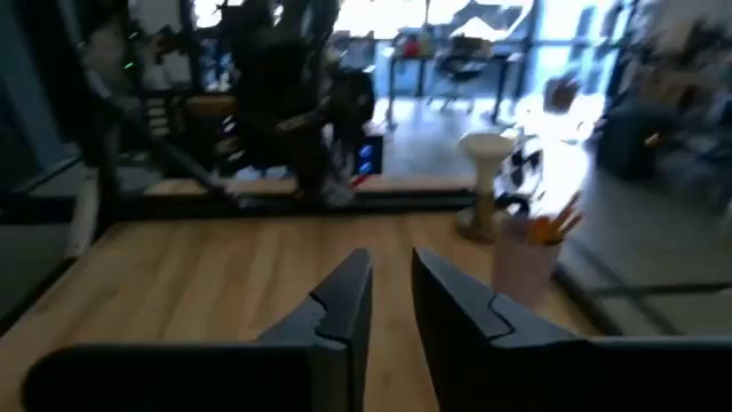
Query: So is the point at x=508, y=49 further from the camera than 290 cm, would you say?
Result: Yes
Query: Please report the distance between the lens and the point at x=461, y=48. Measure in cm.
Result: 406.2 cm
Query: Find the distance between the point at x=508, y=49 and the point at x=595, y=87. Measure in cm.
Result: 105.4 cm
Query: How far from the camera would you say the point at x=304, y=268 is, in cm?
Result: 57.1 cm
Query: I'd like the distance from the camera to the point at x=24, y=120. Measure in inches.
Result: 103.8 in
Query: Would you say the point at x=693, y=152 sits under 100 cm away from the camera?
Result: No
